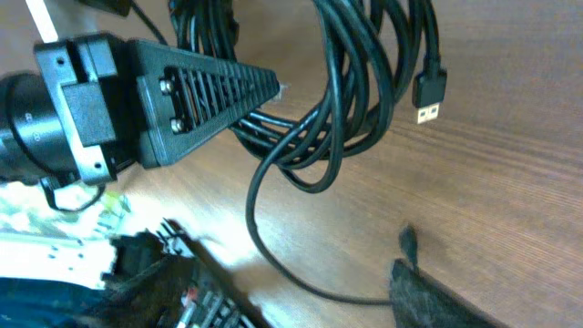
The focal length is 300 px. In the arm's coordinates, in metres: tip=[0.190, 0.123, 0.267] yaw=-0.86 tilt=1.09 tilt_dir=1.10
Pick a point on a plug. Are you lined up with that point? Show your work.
Plug: at (430, 81)
Spot straight below the gripper: (458, 315)
Error right in the picture ≈ 0.053 m (measured parallel to the ground, though from here the point appears left of the landing spot)
Error up in the picture ≈ 0.097 m
Picture right, in the arm's axes = (cos(yaw), sin(yaw)) = (cos(-0.86), sin(-0.86)) = (0.652, -0.758)
Picture up, in the arm's axes = (-sin(yaw), cos(yaw)) = (0.758, 0.652)
Move = error right × picture right + error up × picture up = 0.053 × (0.652, -0.758) + 0.097 × (0.758, 0.652) = (0.108, 0.023) m
Goal = tip + move = (0.190, 0.123) + (0.108, 0.023) = (0.298, 0.146) m
Distance to move = √(0.108² + 0.023²) = 0.110 m
Lined up (within 0.02 m)? 0.110 ≥ 0.02, so no
